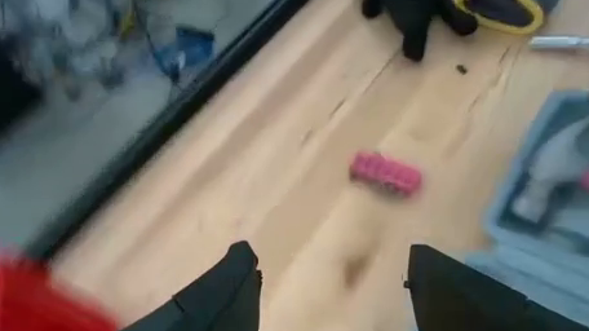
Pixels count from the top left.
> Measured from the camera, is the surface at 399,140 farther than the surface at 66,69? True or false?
false
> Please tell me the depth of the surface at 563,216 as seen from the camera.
22.3 cm
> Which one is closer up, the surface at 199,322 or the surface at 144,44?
the surface at 199,322
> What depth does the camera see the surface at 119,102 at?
204.2 cm
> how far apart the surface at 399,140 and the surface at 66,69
258.5 cm
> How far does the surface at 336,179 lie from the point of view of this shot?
31.1 cm
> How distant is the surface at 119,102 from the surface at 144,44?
46.5 cm
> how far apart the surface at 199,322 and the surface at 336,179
25.2 cm
